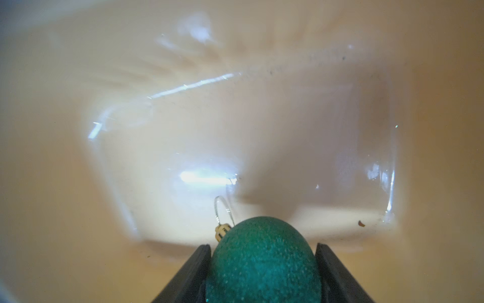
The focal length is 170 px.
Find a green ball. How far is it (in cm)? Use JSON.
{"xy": [263, 265], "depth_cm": 6.8}
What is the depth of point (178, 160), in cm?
12.4
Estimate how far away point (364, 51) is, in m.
0.095
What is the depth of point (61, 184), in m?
0.121
